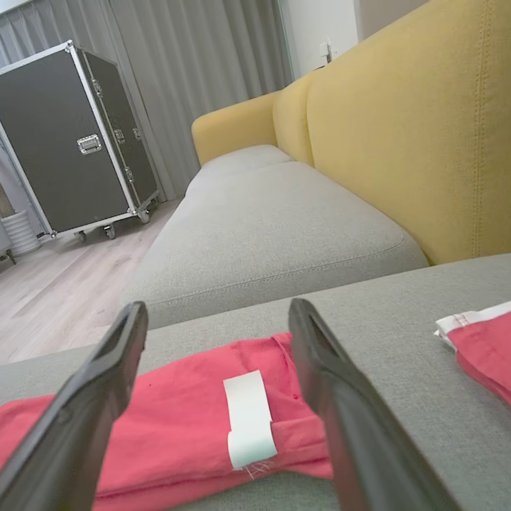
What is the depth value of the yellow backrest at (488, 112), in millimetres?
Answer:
Its depth is about 423 millimetres.
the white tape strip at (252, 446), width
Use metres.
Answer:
Just about 0.025 metres.
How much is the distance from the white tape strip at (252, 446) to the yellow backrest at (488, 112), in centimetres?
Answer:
The distance is about 49.8 centimetres.
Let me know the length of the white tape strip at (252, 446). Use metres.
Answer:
It's 0.055 metres long.
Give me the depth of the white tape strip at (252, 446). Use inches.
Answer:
The depth is 7.6 inches.
